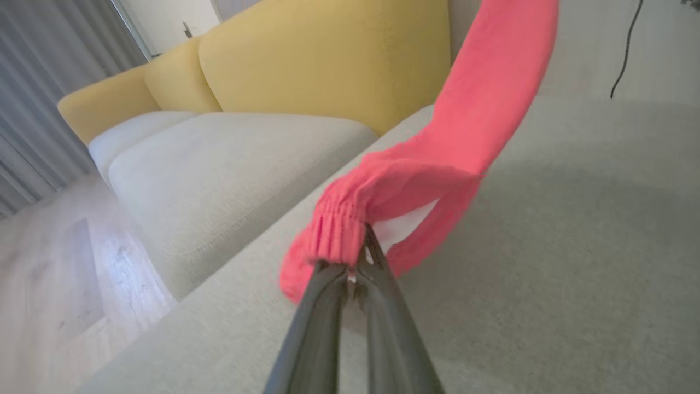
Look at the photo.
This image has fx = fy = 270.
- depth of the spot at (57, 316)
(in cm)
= 92.9
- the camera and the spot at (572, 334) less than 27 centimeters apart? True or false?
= true
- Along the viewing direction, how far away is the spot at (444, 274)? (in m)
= 0.222
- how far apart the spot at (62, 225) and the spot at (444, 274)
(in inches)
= 93.8
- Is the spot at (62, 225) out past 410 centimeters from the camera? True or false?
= false
